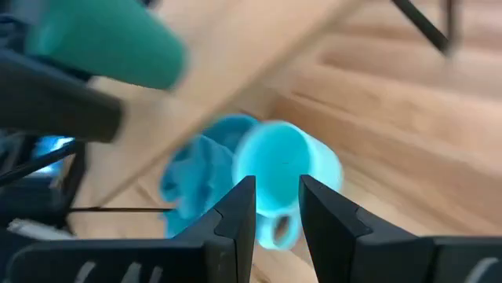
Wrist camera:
<question>Were both items moved onto the same ray from the camera without changing their distances, which would be the occluder, the green cup or the mug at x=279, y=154?</question>
<answer>the green cup</answer>
<question>Is the sign of range_to(the green cup) minus range_to(the mug) positive or negative?</question>
<answer>negative</answer>
<question>In standard image pixel coordinates, would the check x(the green cup) < x(the mug) pass?</question>
<answer>yes</answer>
<question>Turn the picture a quarter turn counterclockwise: would the green cup be below or above the mug?</question>
<answer>below</answer>
<question>Measuring distance in pixels from the image's bottom edge, which of the green cup or the mug is farther?</question>
<answer>the green cup</answer>
